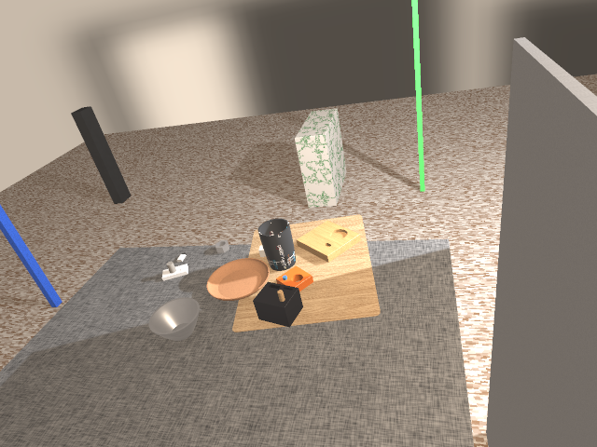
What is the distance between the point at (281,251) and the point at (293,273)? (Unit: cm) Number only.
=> 6.6
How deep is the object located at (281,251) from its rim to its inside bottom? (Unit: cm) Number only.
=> 11.2
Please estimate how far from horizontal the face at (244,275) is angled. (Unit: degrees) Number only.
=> 0
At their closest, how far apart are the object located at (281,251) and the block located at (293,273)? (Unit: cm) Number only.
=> 2.8
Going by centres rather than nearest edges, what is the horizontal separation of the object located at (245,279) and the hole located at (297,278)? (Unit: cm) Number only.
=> 16.4
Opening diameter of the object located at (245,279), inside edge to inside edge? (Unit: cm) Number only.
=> 16.5
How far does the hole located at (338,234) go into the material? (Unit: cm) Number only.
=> 0.9
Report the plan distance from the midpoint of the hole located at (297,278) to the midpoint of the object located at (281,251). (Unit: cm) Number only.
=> 11.5
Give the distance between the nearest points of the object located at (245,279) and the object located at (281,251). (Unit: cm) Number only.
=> 0.9
